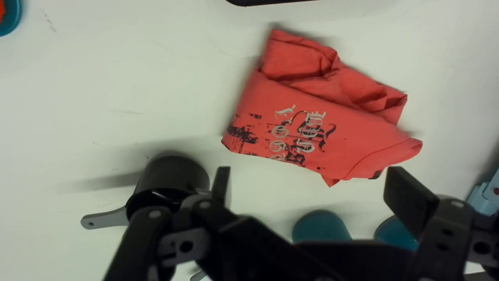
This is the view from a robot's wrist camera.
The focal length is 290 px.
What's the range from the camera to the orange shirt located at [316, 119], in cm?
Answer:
Estimated at 38.7 cm.
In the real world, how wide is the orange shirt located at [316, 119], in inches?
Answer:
My estimate is 6.2 in.
